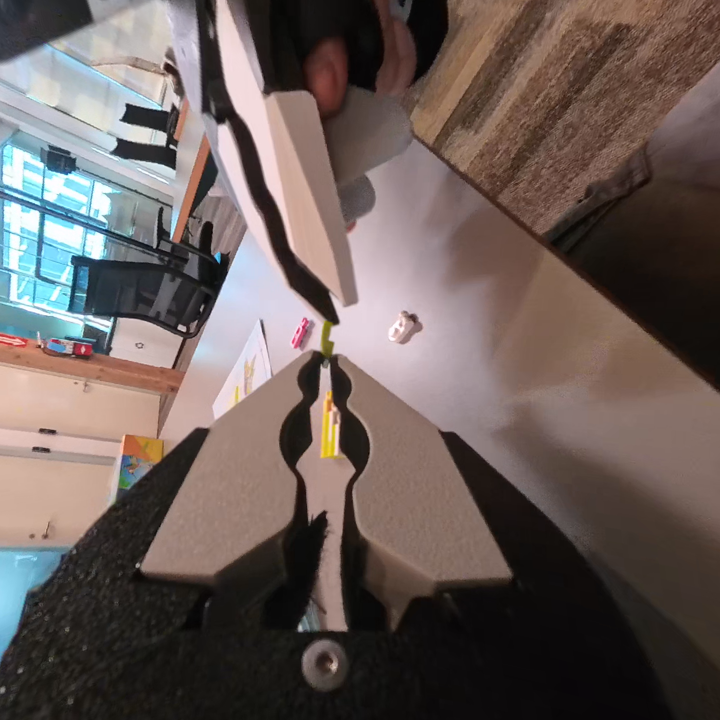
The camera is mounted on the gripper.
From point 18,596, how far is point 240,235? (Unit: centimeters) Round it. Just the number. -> 355
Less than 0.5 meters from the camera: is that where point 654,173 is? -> yes
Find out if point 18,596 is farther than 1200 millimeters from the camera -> yes
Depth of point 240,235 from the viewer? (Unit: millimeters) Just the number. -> 3342
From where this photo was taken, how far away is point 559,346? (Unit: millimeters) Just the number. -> 125
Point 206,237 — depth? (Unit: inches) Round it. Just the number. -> 82
